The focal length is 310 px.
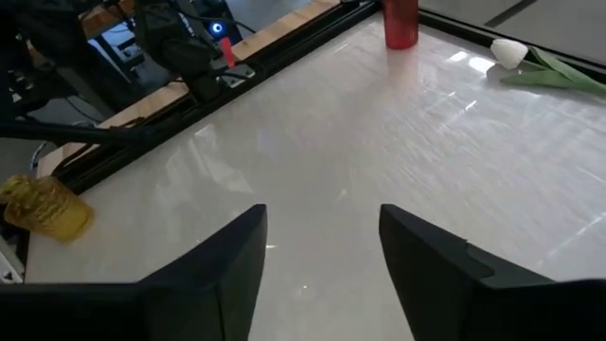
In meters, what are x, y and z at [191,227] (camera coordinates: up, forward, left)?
(-0.077, 0.397, 0.142)

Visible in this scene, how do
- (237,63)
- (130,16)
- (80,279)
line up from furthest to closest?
1. (130,16)
2. (237,63)
3. (80,279)

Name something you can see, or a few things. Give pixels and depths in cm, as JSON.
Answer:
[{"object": "yellow vase", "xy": [42, 207], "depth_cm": 39.9}]

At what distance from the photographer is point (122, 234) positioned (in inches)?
16.75

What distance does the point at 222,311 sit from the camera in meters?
0.060

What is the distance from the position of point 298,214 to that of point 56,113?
6.416 feet

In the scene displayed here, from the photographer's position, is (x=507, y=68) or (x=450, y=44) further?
(x=450, y=44)

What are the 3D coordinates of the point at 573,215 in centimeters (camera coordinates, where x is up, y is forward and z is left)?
(-4.3, 27.6, -24.8)

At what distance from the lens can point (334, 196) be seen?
0.364 m

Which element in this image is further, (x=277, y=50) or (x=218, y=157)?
(x=277, y=50)

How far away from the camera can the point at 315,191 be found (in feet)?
1.232

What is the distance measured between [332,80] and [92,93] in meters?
1.316

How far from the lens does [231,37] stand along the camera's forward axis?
79.71 inches

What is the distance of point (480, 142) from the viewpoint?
0.351 m

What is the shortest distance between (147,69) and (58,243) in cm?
240.7

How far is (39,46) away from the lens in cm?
36.0

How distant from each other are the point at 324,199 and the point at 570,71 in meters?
0.325

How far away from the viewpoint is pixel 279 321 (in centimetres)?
29.3
